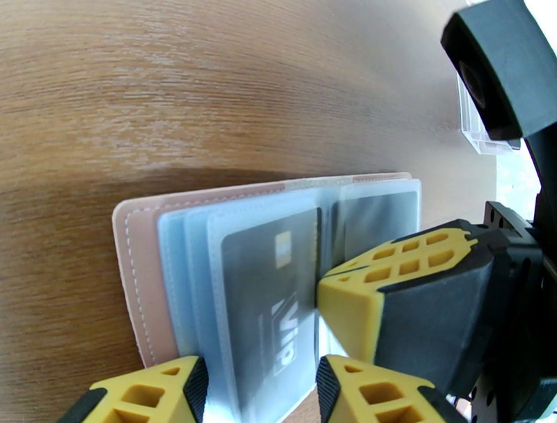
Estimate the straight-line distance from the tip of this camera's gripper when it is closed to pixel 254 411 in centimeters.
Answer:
2.5

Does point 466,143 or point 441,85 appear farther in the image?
point 466,143

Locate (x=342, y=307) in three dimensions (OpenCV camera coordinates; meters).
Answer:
(0.026, 0.030, 0.094)

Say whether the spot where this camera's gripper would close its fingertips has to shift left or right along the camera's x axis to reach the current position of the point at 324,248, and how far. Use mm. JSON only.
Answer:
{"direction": "right", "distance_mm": 20}

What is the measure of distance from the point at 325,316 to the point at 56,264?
0.094m

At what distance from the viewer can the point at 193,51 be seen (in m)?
0.081

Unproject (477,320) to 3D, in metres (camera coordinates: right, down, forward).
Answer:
(0.070, 0.033, 0.071)

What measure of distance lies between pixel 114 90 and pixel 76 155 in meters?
0.022

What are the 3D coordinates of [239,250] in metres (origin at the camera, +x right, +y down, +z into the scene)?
(-0.007, 0.008, 0.079)

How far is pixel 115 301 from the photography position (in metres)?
0.076

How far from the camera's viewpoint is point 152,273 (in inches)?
2.96

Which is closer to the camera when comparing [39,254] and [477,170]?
[39,254]

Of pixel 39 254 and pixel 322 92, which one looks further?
pixel 322 92

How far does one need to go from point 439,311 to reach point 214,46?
0.367 ft

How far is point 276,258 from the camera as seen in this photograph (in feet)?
0.296

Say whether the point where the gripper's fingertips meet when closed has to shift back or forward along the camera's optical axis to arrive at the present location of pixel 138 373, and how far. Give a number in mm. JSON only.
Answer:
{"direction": "back", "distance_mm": 18}

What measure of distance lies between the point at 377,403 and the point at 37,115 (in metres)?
0.127

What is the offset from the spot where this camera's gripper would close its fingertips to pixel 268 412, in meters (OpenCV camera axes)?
(-0.001, 0.031, 0.010)

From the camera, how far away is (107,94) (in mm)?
68

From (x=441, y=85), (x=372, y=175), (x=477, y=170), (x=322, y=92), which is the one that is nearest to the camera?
(x=322, y=92)

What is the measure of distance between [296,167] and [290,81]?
3.4 cm

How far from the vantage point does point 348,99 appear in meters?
0.124

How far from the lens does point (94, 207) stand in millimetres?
70

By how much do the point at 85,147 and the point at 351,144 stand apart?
0.356ft

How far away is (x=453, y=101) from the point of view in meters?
0.217

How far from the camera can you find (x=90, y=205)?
7.0cm

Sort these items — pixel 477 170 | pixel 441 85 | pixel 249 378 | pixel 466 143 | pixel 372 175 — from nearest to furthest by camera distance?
pixel 249 378 → pixel 372 175 → pixel 441 85 → pixel 466 143 → pixel 477 170
